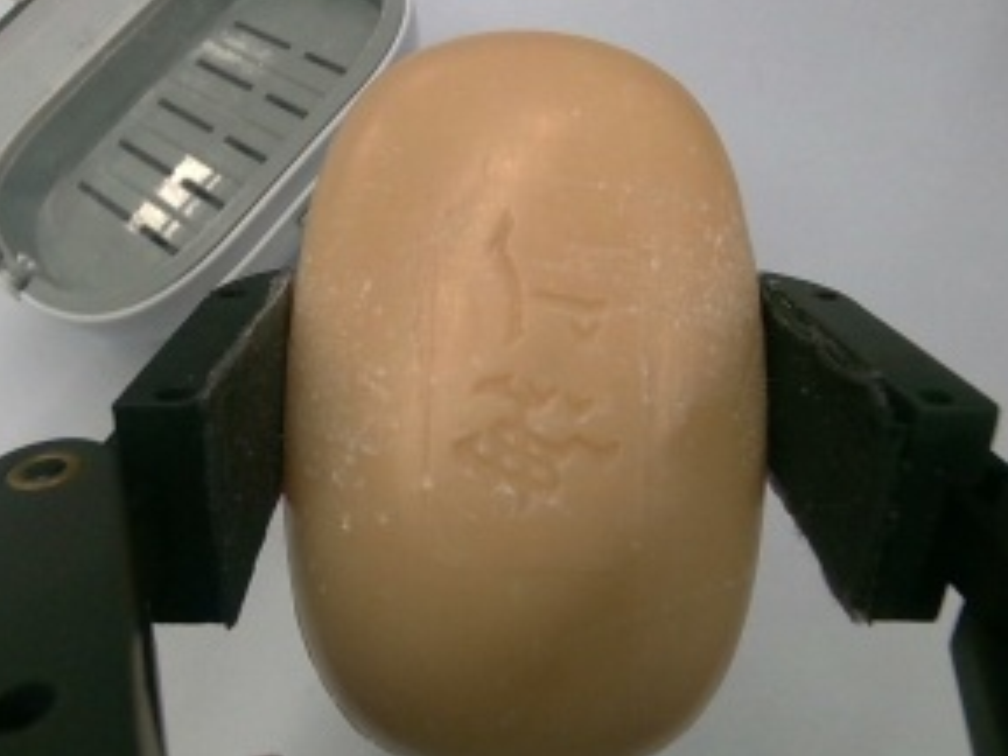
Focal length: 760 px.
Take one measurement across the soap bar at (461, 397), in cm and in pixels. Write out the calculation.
Real size ≈ 5.8 cm
Edges: (288, 397), (761, 397)
Size in the image = 761 - 288 = 473 px
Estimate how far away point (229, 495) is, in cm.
7.9
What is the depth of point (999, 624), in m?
0.068
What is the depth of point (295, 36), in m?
0.212
